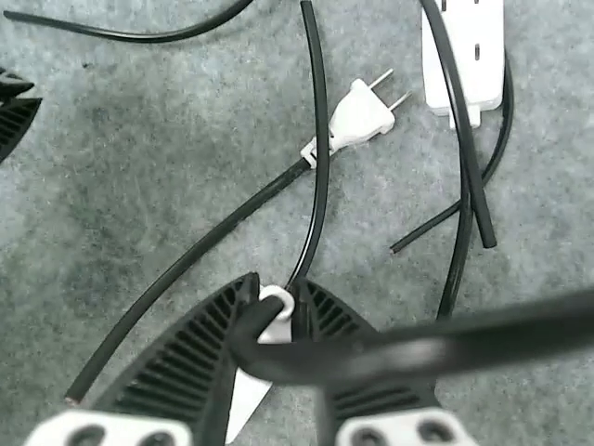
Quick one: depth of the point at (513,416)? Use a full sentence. The point at (513,416) has a depth from the camera of 17.1 cm.
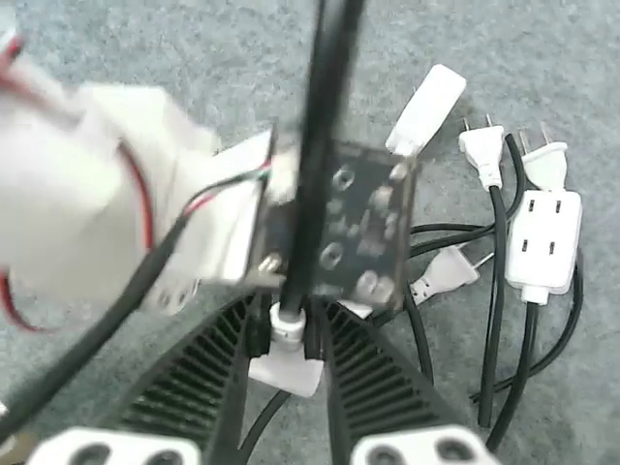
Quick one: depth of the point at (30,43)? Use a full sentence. The point at (30,43) has a depth from the camera of 28.0 cm.
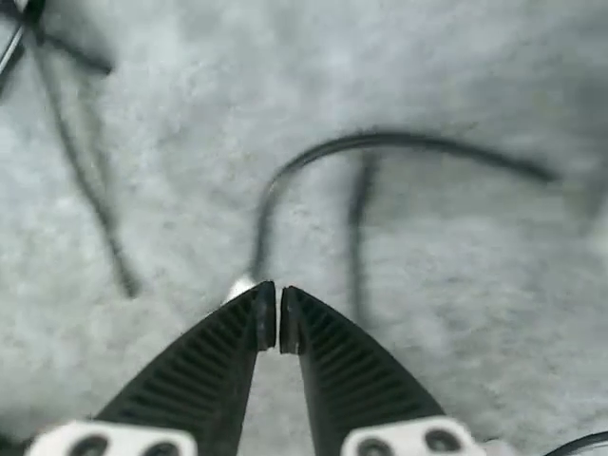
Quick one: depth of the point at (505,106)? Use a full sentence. The point at (505,106) has a depth from the camera of 12.1 cm.
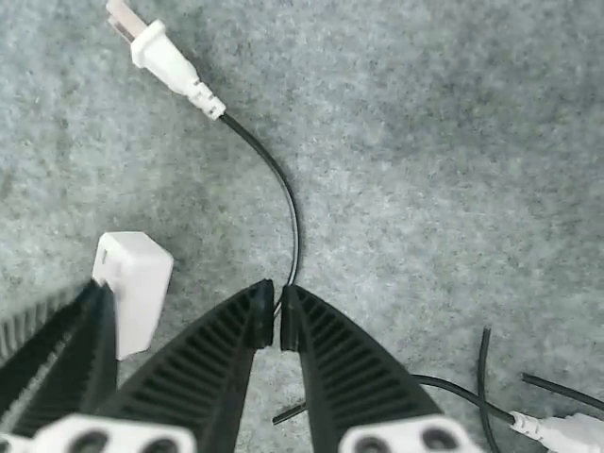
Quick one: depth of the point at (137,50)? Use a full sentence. The point at (137,50) has a depth from the camera of 15.3 cm.
